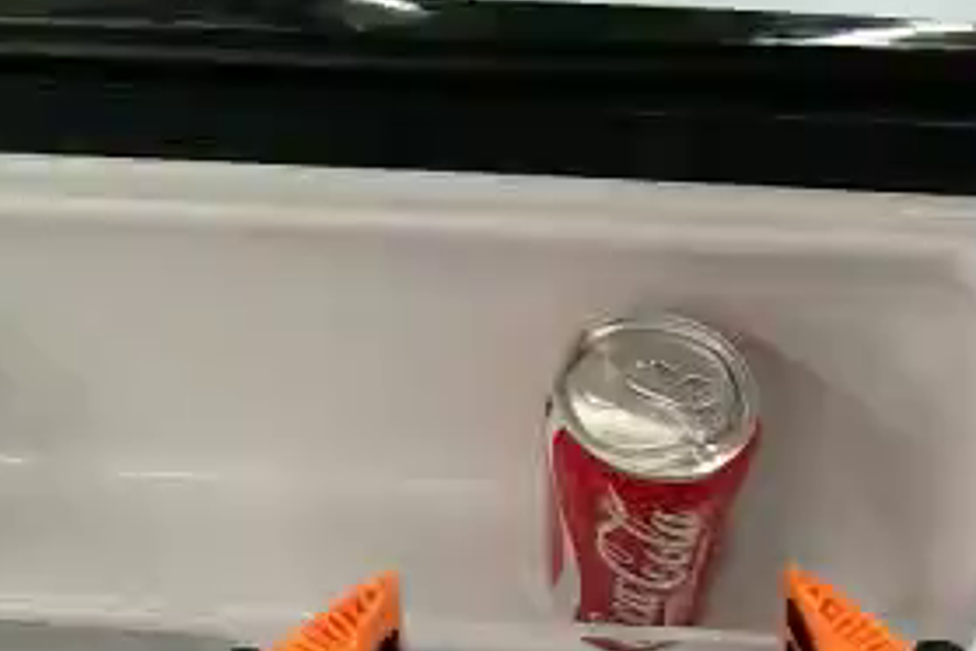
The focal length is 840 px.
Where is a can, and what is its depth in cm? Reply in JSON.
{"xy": [648, 414], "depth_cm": 20.5}
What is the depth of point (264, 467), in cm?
30.2
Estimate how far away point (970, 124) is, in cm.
18.3
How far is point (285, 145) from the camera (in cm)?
20.2
